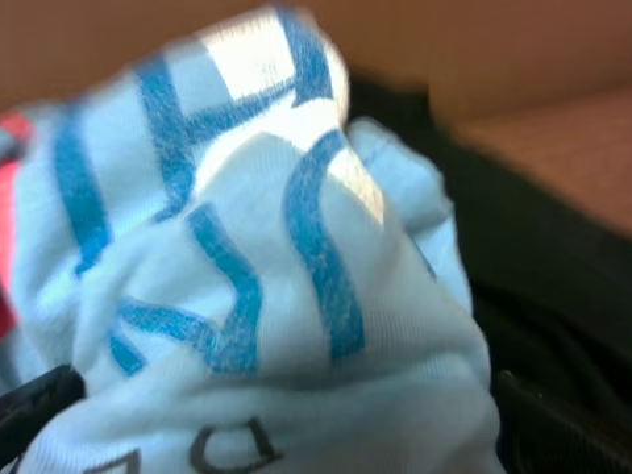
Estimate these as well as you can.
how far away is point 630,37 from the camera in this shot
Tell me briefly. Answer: In camera coordinates, point 630,37 has a depth of 289 mm.
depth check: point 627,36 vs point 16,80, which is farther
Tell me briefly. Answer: As for point 627,36 and point 16,80, the farther away is point 627,36.
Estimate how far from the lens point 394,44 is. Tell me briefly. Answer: Point 394,44 has a depth from the camera of 232 mm.
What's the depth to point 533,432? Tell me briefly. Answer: Along the camera's viewing axis, point 533,432 is 82 mm out.
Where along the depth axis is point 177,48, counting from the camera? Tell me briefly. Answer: Measured from the camera, point 177,48 is 190 mm away.
